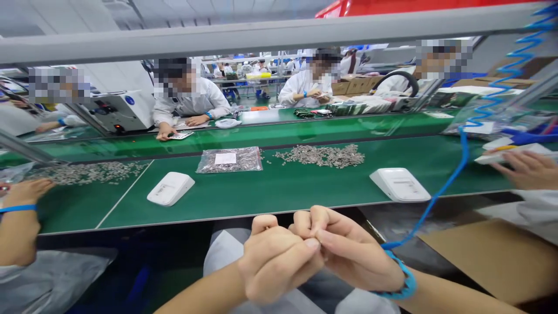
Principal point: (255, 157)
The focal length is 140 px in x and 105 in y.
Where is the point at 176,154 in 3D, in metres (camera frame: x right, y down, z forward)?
(-0.740, -0.033, 1.286)

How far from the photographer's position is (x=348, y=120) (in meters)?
1.169

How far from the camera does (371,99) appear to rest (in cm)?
98.1

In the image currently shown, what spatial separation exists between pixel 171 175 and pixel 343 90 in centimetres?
356.2

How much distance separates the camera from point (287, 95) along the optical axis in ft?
3.801

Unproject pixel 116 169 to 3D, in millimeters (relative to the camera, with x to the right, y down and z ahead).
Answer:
(-597, 65, 588)

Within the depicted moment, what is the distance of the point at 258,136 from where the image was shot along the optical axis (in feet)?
4.588

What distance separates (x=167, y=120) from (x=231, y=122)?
0.439m

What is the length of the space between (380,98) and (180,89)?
4.444ft

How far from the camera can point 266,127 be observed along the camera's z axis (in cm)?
129.6

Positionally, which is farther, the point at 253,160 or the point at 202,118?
the point at 202,118

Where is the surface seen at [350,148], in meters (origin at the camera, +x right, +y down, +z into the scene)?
(0.388, -0.049, 0.557)

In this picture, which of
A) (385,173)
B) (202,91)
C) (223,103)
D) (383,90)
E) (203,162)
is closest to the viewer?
(385,173)

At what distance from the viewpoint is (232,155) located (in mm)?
562

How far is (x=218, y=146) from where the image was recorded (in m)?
1.558

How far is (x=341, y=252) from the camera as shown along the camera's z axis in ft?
0.430

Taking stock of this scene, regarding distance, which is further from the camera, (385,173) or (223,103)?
(223,103)

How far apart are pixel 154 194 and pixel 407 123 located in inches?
68.30

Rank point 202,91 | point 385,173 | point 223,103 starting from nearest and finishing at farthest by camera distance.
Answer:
point 385,173
point 202,91
point 223,103

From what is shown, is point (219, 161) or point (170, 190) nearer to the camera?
point (170, 190)

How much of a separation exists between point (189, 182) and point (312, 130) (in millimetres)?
1272

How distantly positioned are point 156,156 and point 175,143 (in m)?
0.405

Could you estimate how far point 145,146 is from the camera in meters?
0.935
